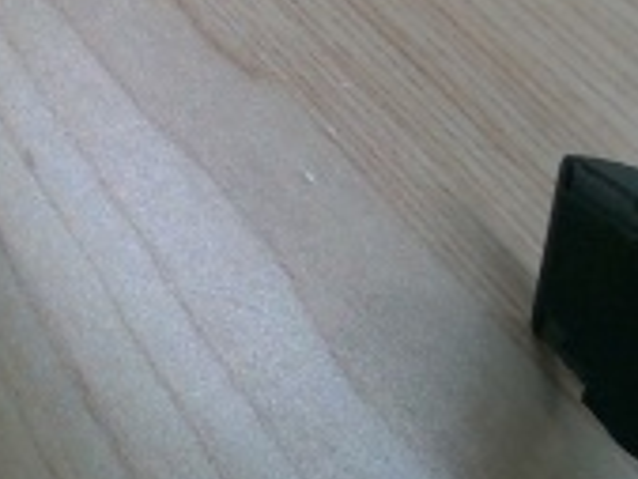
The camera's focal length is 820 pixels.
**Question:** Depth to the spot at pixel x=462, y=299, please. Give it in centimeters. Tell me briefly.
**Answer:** Roughly 11.0cm.

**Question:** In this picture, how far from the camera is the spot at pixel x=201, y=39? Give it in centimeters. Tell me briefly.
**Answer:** That's 11.8cm.

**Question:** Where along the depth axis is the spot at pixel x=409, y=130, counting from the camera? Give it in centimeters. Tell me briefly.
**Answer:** I'd estimate 11.8cm.

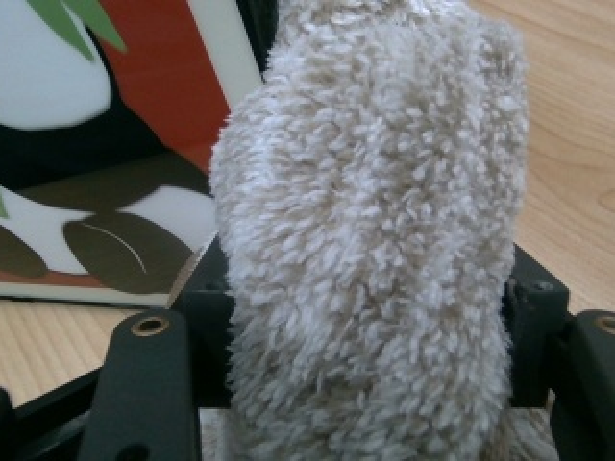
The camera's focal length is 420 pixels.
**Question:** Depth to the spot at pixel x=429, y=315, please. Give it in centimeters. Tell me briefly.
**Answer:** Roughly 6.6cm.

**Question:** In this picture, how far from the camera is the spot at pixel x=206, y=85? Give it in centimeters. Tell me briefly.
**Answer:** That's 8.0cm.

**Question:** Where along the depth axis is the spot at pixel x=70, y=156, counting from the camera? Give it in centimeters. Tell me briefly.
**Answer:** I'd estimate 11.8cm.

